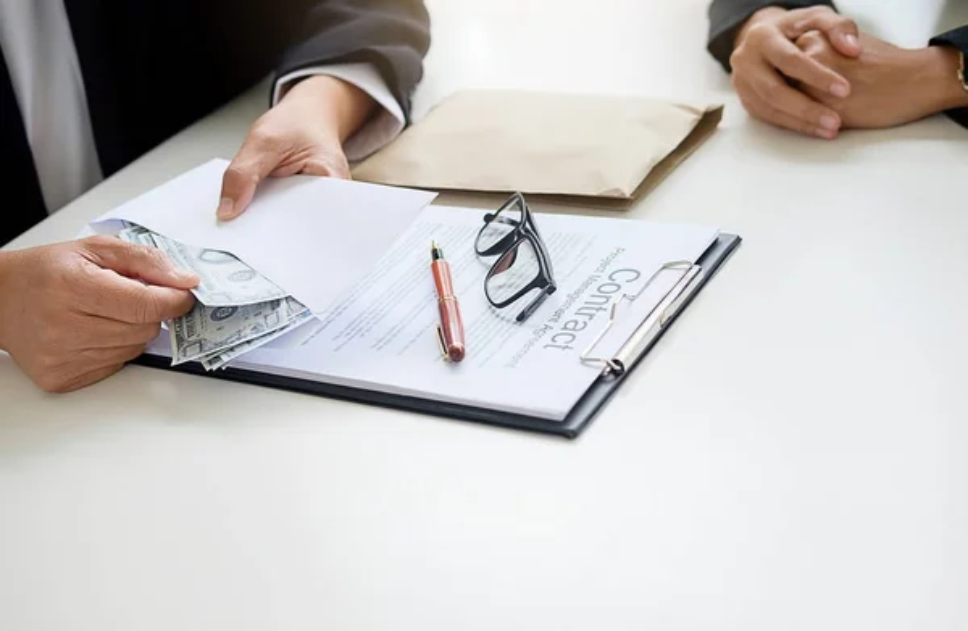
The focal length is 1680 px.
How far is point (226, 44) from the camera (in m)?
1.25
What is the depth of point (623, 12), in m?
1.35
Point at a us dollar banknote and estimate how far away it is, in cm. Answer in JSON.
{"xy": [221, 304], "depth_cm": 87.0}
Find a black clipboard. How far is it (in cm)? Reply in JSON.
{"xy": [505, 418], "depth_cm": 82.2}
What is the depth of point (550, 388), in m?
0.83
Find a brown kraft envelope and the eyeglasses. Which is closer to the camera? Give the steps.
Brown kraft envelope: at (544, 146), depth ≈ 104.8 cm
Eyeglasses: at (515, 257), depth ≈ 93.7 cm
Depths: 93.7 < 104.8
Closer: eyeglasses
